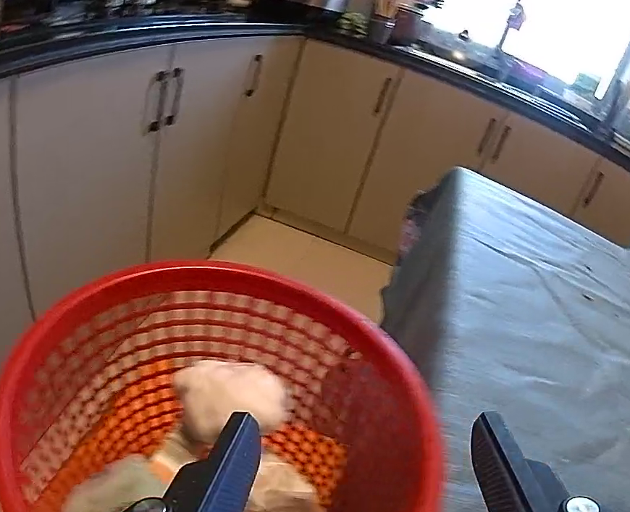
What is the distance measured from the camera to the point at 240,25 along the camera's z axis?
3.197 ft

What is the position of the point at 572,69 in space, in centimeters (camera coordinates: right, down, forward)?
(111.7, -87.8, 163.0)

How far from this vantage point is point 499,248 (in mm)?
397

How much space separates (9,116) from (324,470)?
588mm

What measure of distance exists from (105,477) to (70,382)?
0.186 feet

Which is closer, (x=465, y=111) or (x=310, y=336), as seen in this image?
(x=310, y=336)

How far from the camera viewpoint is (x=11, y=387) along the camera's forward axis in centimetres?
15.4

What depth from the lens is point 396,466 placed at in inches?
7.47

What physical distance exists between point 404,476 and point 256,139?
1357mm

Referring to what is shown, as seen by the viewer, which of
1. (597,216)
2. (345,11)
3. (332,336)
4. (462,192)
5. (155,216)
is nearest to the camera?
(332,336)

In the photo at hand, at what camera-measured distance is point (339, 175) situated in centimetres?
160.6

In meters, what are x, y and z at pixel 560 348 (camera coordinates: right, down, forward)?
(0.180, 0.066, 0.286)

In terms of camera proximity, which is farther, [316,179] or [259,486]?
[316,179]

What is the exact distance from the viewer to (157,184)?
3.187 ft

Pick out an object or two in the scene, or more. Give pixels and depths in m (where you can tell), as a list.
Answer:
- grey cloth-covered bench (573,374): 0.265 m
- round red plastic mesh basket (378,403)
- crumpled white wad (233,396): 0.244 m

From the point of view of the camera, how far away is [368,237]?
5.510ft

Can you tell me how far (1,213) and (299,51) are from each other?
3.781 feet

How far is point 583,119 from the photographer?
1.631 m
